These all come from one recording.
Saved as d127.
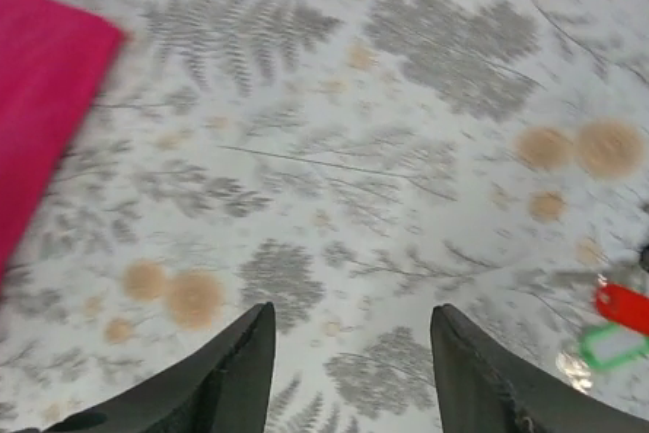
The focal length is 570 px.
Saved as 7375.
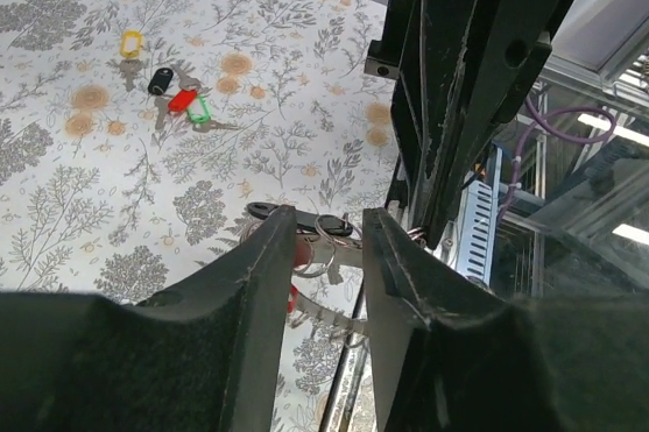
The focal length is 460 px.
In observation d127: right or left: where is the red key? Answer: right
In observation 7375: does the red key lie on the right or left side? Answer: left
